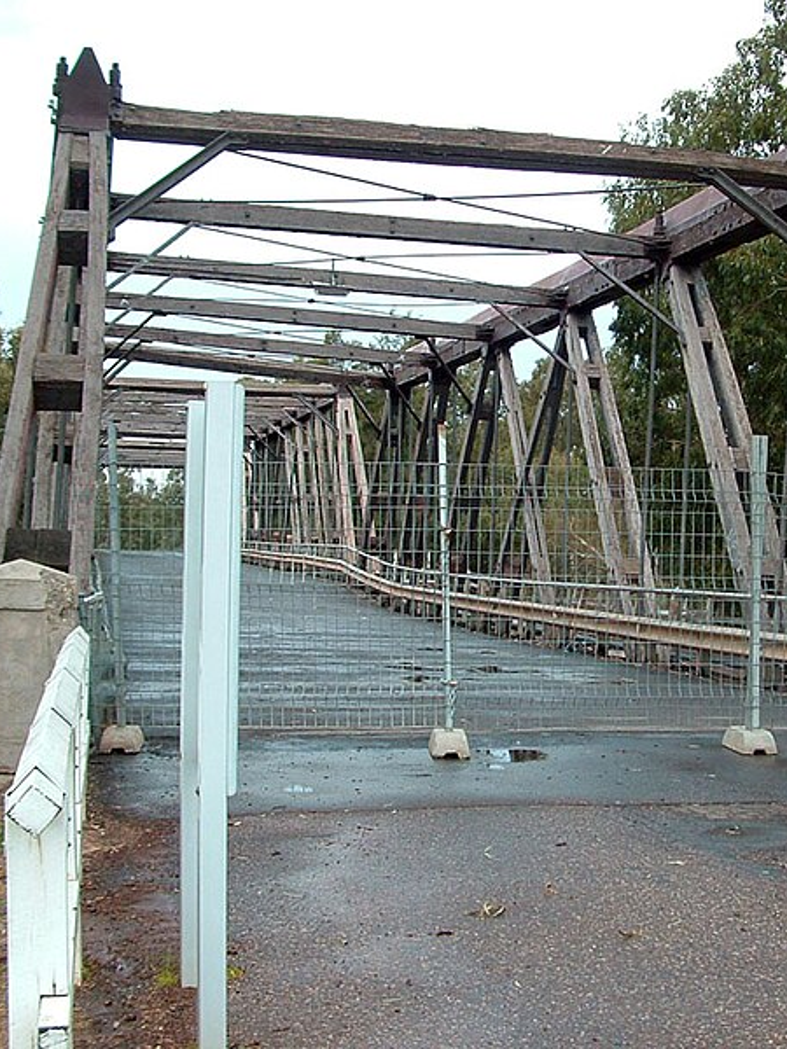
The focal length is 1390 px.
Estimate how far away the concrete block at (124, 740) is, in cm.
839.1
